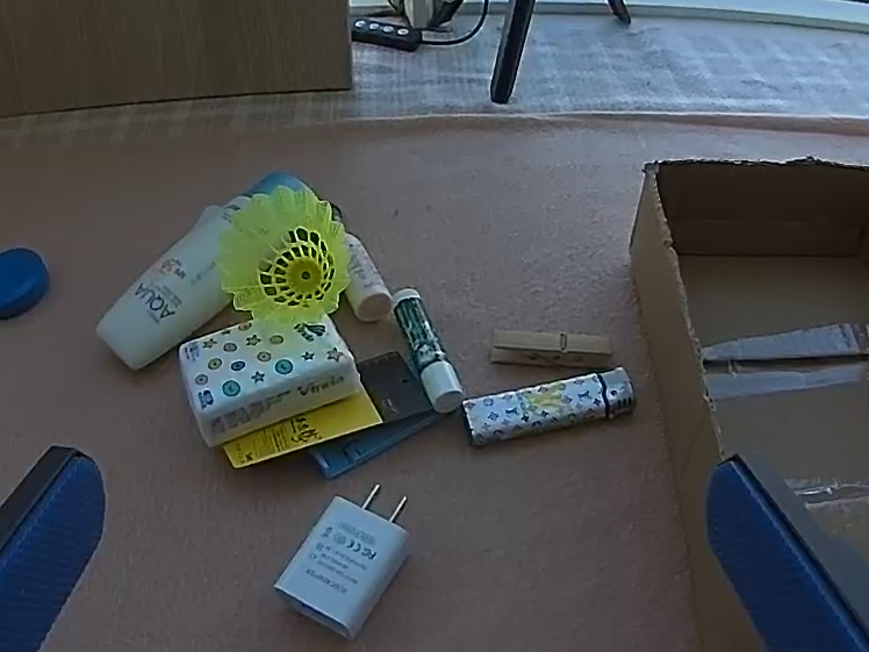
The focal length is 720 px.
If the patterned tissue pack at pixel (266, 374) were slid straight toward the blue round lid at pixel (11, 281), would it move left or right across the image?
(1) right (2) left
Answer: 2
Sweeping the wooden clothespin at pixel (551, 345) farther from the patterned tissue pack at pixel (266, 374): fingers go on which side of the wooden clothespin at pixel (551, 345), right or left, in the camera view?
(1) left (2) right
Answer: 1
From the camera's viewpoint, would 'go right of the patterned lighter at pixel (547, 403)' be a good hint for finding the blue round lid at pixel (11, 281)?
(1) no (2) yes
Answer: 1
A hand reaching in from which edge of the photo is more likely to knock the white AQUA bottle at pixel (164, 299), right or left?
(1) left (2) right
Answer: 1
